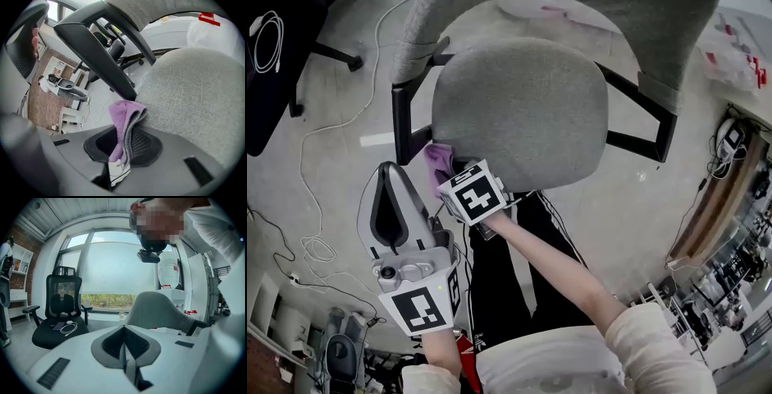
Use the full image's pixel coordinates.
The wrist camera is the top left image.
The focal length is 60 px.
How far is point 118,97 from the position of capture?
0.90 m

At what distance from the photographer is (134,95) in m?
0.14

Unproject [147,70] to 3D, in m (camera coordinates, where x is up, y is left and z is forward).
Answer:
(0.338, -0.320, 0.699)

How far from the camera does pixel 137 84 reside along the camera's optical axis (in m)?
0.73

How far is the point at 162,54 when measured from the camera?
0.60 m

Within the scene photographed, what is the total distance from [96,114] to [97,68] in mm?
1242

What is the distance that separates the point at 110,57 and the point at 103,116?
3.323ft

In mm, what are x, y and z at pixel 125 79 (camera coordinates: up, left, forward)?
(34, -2, 111)

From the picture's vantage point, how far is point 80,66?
0.58 metres

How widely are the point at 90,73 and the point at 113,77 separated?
66.8 cm

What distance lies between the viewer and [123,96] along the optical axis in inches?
5.13

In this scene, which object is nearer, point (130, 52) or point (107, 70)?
point (107, 70)

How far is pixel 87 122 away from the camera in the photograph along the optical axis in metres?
1.24

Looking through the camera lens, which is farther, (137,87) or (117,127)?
(137,87)

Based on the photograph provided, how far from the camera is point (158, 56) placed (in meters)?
0.65

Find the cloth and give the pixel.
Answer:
(124, 122)

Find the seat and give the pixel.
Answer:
(195, 99)

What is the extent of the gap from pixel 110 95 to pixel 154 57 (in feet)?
3.13

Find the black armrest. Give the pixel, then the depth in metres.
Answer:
[101, 57], 0.072 metres

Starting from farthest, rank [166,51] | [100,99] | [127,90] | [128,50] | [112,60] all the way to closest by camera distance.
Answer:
[100,99], [128,50], [166,51], [127,90], [112,60]
